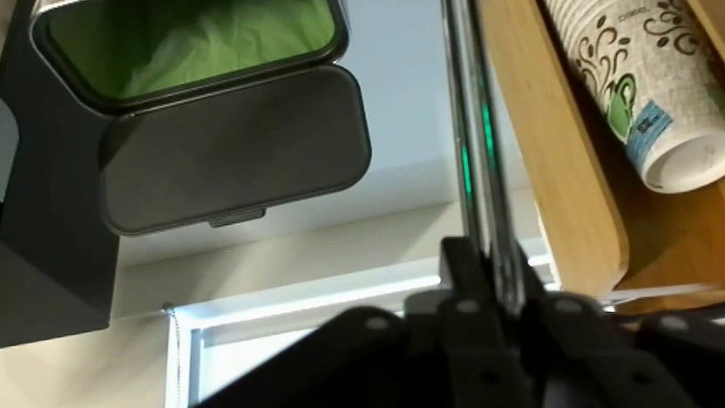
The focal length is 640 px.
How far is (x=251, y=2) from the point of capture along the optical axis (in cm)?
58.2

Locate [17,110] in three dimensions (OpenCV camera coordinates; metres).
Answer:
(-0.307, -0.083, 0.570)

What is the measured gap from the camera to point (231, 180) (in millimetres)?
527

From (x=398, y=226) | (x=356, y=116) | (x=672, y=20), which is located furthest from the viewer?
(x=398, y=226)

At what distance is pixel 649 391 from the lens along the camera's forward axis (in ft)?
0.308

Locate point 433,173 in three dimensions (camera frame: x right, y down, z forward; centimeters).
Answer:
(11.4, -4.8, 102.7)

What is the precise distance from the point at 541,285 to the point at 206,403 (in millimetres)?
79

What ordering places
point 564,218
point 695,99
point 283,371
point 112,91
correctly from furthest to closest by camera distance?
point 112,91 > point 564,218 > point 695,99 > point 283,371

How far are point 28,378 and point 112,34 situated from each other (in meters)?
0.825

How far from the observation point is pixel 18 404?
1123 millimetres

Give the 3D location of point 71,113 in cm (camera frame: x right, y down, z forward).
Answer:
(-29.6, -9.2, 65.1)

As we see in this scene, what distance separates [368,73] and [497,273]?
71.2 cm

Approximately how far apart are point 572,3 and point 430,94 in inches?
17.02

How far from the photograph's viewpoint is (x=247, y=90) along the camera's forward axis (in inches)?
21.71

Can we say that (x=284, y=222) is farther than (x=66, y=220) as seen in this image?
Yes

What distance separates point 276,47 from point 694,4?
12.76 inches

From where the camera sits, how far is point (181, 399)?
106.8 cm

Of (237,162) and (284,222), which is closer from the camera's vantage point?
(237,162)

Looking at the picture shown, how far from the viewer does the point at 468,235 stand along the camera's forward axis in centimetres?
16.2

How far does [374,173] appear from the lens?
3.323 feet

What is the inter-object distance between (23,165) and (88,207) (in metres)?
0.098

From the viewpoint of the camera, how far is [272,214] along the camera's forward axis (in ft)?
3.523

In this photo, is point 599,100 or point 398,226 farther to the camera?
point 398,226
